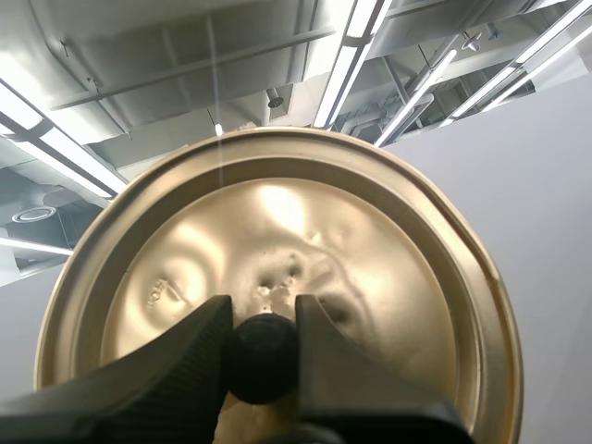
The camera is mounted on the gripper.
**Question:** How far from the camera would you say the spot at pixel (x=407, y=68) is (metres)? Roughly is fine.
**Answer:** 2.9

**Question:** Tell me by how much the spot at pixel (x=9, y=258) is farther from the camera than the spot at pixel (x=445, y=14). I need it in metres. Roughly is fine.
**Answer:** 0.4

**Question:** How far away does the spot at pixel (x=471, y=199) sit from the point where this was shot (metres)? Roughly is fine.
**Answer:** 0.6

